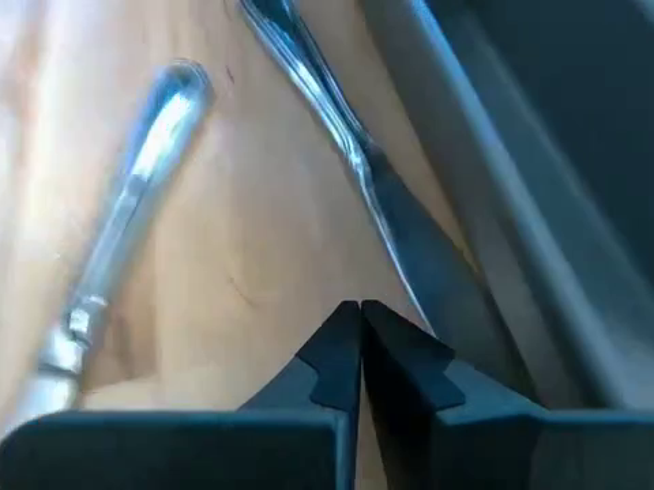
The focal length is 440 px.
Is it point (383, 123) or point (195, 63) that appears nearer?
point (383, 123)

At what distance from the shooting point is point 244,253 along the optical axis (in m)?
0.13

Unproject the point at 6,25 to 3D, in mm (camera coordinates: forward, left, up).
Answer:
(187, 138, 95)

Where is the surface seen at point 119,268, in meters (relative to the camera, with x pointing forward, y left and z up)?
(0.129, 0.061, -0.007)

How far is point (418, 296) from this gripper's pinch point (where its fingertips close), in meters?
0.02

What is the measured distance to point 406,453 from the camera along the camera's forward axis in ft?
0.23

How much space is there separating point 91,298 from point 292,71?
0.337 feet

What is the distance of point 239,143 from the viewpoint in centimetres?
14.9

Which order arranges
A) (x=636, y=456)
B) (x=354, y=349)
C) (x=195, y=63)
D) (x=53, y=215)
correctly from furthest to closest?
1. (x=195, y=63)
2. (x=53, y=215)
3. (x=354, y=349)
4. (x=636, y=456)

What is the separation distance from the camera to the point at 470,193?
125 millimetres

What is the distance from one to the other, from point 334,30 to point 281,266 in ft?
0.32

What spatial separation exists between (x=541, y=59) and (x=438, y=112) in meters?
0.04

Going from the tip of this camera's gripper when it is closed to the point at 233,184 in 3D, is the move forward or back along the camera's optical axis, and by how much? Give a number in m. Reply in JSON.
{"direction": "forward", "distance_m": 0.032}

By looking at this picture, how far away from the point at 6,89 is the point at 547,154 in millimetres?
199

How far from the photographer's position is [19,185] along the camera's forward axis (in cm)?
14.6

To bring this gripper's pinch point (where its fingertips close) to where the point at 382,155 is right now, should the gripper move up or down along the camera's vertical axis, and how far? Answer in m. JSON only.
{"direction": "up", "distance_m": 0.048}

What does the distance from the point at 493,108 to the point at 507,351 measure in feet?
0.28

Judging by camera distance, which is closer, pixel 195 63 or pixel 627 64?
pixel 627 64

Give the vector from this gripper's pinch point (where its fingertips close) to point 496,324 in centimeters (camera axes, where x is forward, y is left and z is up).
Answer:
(0.6, -3.5, -0.2)

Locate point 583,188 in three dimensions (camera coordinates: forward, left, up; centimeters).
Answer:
(13.5, -7.8, 1.7)

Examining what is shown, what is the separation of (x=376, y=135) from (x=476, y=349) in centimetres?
7.5

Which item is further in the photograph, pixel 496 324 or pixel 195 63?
pixel 195 63

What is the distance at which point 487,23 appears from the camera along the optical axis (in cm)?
16.7

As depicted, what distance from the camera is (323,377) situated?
0.214 ft

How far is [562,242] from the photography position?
0.13m

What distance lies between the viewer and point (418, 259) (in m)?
0.13

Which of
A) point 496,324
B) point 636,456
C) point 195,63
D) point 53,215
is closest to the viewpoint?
point 636,456
